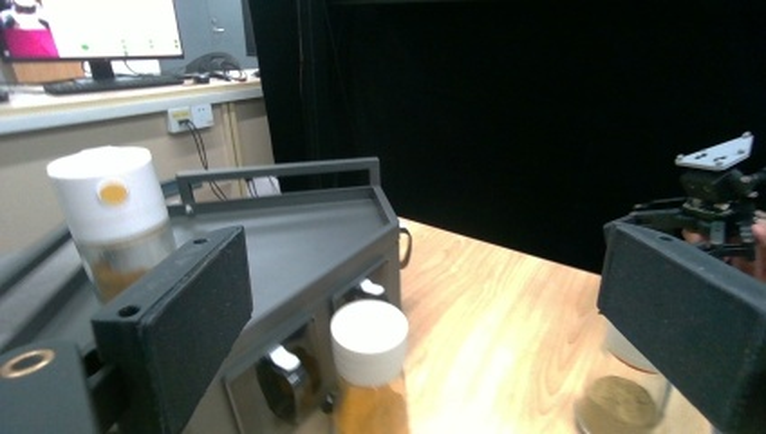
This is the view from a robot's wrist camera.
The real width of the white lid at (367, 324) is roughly 5cm.
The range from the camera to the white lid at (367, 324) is 26cm.
